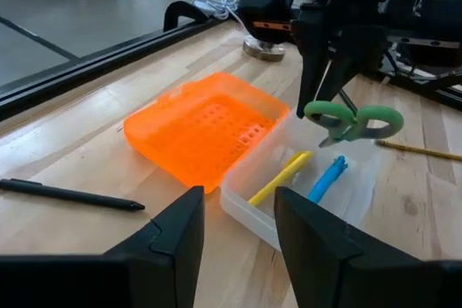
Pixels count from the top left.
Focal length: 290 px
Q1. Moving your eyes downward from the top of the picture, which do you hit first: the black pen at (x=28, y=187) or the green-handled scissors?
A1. The green-handled scissors

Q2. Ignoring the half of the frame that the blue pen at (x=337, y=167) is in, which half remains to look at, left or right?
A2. Left

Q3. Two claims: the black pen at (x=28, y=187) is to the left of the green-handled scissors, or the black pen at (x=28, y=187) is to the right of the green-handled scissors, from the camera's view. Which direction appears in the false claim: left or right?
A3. Right

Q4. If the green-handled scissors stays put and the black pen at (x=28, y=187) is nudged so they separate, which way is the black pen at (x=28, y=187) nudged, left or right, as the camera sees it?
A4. Left

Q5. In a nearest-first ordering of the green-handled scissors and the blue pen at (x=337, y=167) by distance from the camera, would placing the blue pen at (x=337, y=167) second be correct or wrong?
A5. Correct

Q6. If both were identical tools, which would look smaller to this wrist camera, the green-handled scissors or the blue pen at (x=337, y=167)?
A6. The blue pen

